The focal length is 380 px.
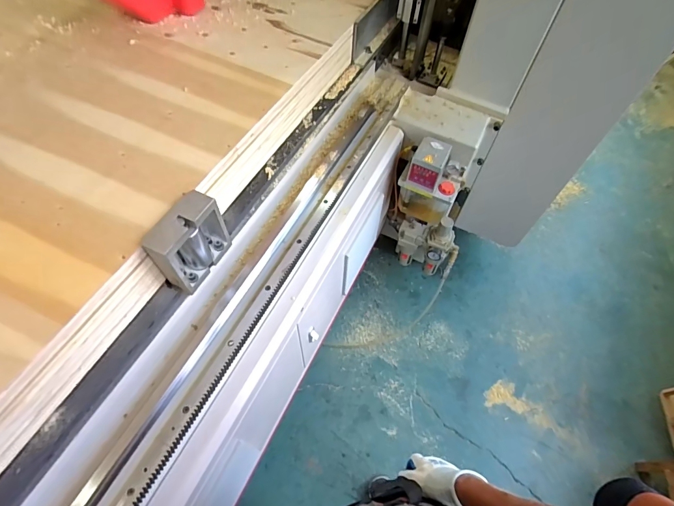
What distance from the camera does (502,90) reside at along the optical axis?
1.088 m

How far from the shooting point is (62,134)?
0.774 metres

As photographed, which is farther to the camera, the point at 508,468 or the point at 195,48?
the point at 508,468

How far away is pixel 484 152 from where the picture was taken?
125.7 centimetres

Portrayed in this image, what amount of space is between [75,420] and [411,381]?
111.5 cm

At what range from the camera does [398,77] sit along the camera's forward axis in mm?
1263

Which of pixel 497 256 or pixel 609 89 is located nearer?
pixel 609 89

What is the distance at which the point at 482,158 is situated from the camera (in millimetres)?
1264

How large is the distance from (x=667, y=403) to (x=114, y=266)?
208.1cm

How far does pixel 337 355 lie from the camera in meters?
1.512

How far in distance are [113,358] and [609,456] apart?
1.715m

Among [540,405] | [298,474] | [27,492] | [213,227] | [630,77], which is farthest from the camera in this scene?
[540,405]

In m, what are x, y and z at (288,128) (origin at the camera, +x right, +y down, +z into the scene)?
(-0.115, -0.306, 0.946)

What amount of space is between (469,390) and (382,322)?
436mm

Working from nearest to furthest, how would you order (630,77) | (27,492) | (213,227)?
(27,492)
(213,227)
(630,77)

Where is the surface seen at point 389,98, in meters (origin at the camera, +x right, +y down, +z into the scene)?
(0.164, -0.463, 1.129)

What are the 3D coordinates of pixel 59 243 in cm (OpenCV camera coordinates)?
(-44.0, -1.5, 65.3)

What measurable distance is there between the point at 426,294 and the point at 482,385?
0.438 metres

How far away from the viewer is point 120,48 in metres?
0.948

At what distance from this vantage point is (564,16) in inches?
41.04

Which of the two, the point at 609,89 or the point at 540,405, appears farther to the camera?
the point at 540,405

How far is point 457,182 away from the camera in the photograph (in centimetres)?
114.1

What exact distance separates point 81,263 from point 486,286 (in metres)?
1.527
